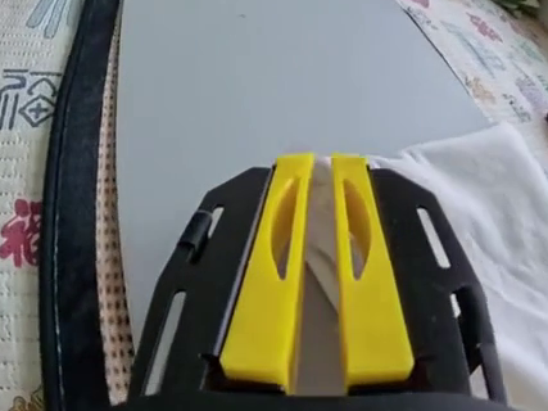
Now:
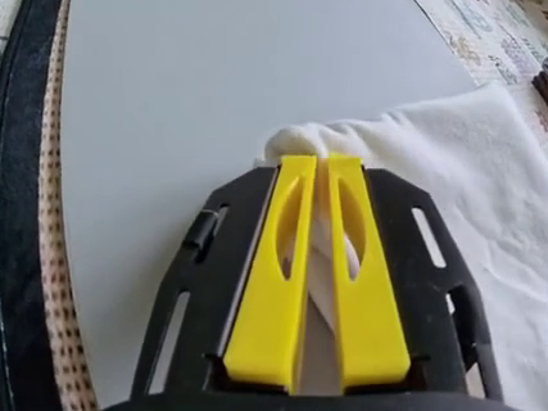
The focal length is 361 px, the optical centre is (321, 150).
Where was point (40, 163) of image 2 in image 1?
[97, 189]
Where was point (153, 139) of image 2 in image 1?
[199, 172]
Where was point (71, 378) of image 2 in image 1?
[120, 378]
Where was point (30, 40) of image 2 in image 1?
[83, 78]
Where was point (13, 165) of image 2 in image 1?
[72, 189]
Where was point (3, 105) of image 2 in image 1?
[61, 136]
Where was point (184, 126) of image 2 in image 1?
[226, 161]
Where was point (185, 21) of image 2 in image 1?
[223, 66]
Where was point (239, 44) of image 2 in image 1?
[272, 88]
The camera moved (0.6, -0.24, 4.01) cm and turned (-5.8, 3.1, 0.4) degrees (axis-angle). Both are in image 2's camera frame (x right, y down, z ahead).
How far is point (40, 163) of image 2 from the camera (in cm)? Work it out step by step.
In image 1: (97, 189)
Lens distortion: too large to triangulate
Depth: about 22.1 cm
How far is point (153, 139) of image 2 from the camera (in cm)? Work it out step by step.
In image 1: (199, 172)
Lens distortion: too large to triangulate
Depth: about 26.6 cm
